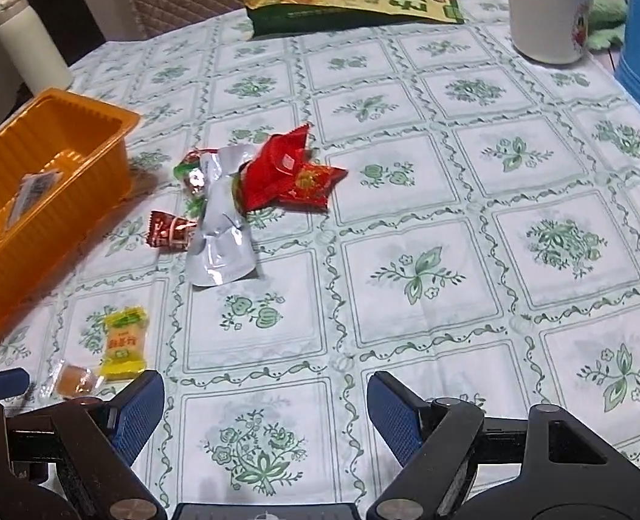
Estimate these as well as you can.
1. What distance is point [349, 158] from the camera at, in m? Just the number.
0.335
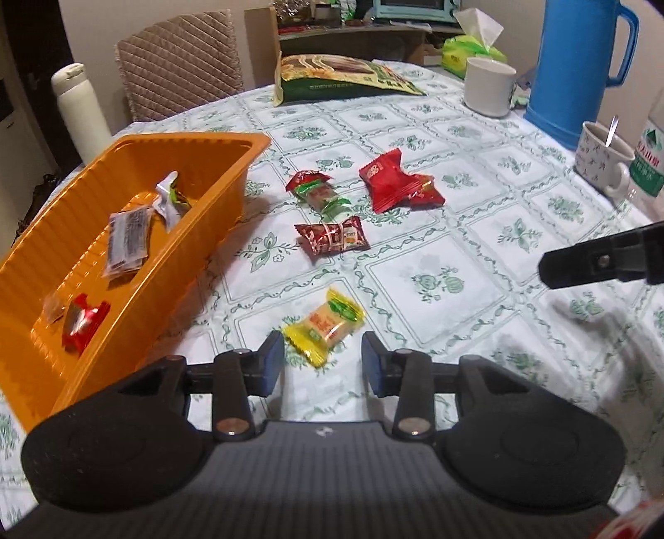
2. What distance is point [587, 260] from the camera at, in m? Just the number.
0.094
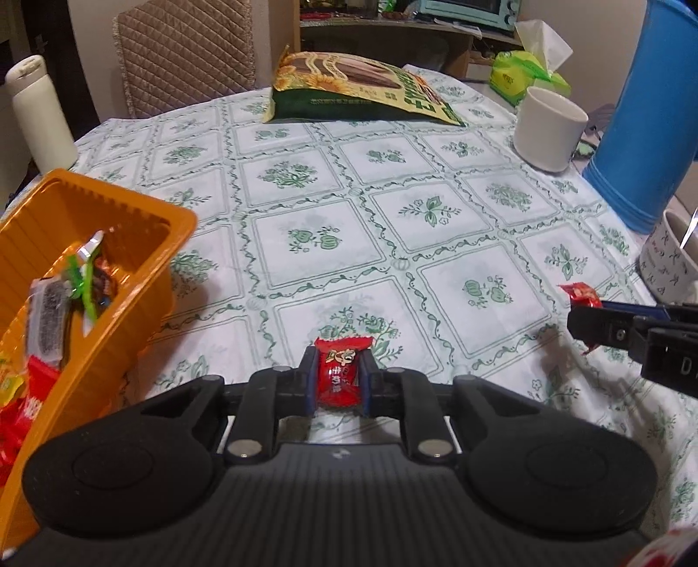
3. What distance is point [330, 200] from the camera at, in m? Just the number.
0.268
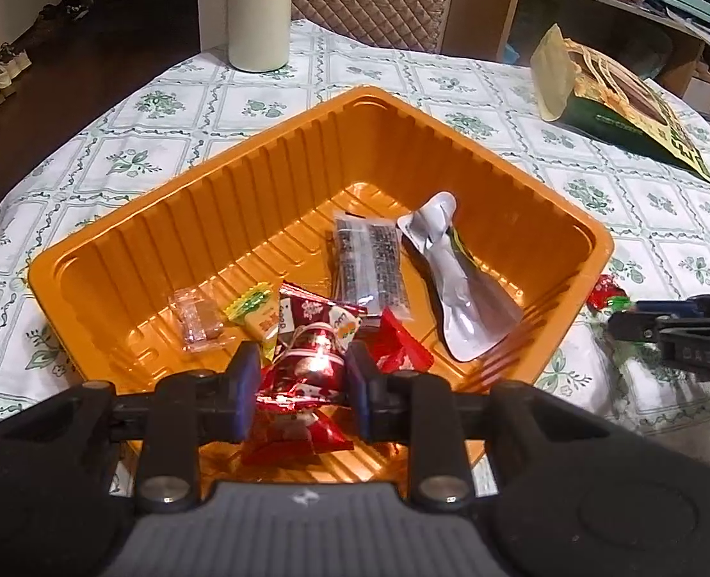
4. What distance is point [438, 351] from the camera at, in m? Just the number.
0.281
